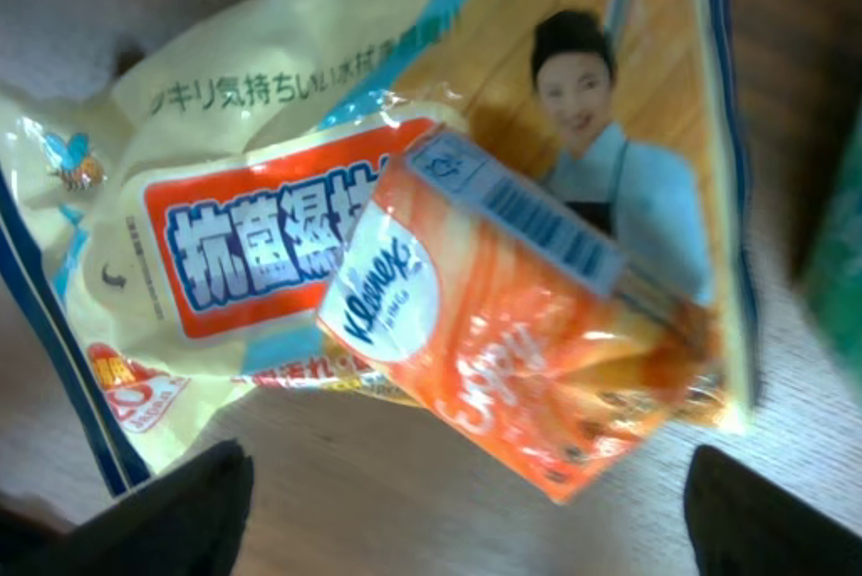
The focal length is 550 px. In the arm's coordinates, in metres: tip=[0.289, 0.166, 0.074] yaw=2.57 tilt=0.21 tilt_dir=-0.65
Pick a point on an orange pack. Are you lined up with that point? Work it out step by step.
Orange pack: at (490, 301)
Going straight down, the gripper lands at: (486, 396)
Error right in the picture ~ 0.001 m
Error up in the picture ~ 0.023 m
Picture right, in the arm's axes = (cos(yaw), sin(yaw)) = (cos(2.57), sin(2.57)) = (-0.841, 0.541)
Picture up, in the arm's axes = (-sin(yaw), cos(yaw)) = (-0.541, -0.841)
Move = error right * picture right + error up * picture up = 0.001 * (-0.841, 0.541) + 0.023 * (-0.541, -0.841) = (-0.013, -0.019) m
New position = tip + move = (0.289, 0.166) + (-0.013, -0.019) = (0.276, 0.147) m
Distance to move = sqrt((-0.013)**2 + (-0.019)**2) = 0.023 m
Lined up (within 0.02 m)? 0.023 >= 0.02, so no
